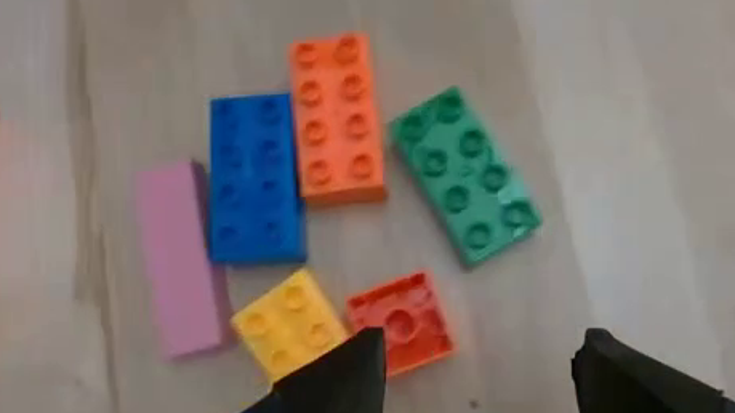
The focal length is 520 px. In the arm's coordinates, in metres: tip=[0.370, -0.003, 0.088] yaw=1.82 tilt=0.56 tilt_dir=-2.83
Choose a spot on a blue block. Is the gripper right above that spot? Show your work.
Blue block: at (258, 216)
Where the gripper would land: (470, 354)
Gap right in the image ≈ -0.078 m
Gap up in the image ≈ 0.050 m
Image right, in the arm's axes = (cos(yaw), sin(yaw)) = (cos(1.82), sin(1.82)) = (-0.247, 0.969)
Image up, in the arm's axes = (-sin(yaw), cos(yaw)) = (-0.969, -0.247)
Move = gap right × image right + gap up × image up = -0.078 × (-0.247, 0.969) + 0.050 × (-0.969, -0.247) = (-0.029, -0.088) m
Target = tip + move = (0.370, -0.003) + (-0.029, -0.088) = (0.341, -0.091) m
Length of the move = √((-0.029)² + (-0.088)²) = 0.093 m
Lined up (within 0.02 m)? 0.093 ≥ 0.02, so no
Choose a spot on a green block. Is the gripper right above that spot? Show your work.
Green block: at (474, 189)
Where the gripper would land: (470, 354)
Gap right in the image ≈ 0.002 m
Gap up in the image ≈ 0.060 m
Image right, in the arm's axes = (cos(yaw), sin(yaw)) = (cos(1.82), sin(1.82)) = (-0.247, 0.969)
Image up, in the arm's axes = (-sin(yaw), cos(yaw)) = (-0.969, -0.247)
Move = gap right × image right + gap up × image up = 0.002 × (-0.247, 0.969) + 0.060 × (-0.969, -0.247) = (-0.059, -0.013) m
Target = tip + move = (0.370, -0.003) + (-0.059, -0.013) = (0.311, -0.016) m
Length of the move = √((-0.059)² + (-0.013)²) = 0.060 m
Lined up (within 0.02 m)? 0.060 ≥ 0.02, so no
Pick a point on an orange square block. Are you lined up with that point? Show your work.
Orange square block: at (399, 308)
Where the gripper would land: (470, 354)
Gap right in the image ≈ -0.025 m
Gap up in the image ≈ 0.016 m
Image right, in the arm's axes = (cos(yaw), sin(yaw)) = (cos(1.82), sin(1.82)) = (-0.247, 0.969)
Image up, in the arm's axes = (-sin(yaw), cos(yaw)) = (-0.969, -0.247)
Move = gap right × image right + gap up × image up = -0.025 × (-0.247, 0.969) + 0.016 × (-0.969, -0.247) = (-0.009, -0.028) m
Target = tip + move = (0.370, -0.003) + (-0.009, -0.028) = (0.361, -0.031) m
Length of the move = √((-0.009)² + (-0.028)²) = 0.029 m
Lined up (within 0.02 m)? 0.029 ≥ 0.02, so no
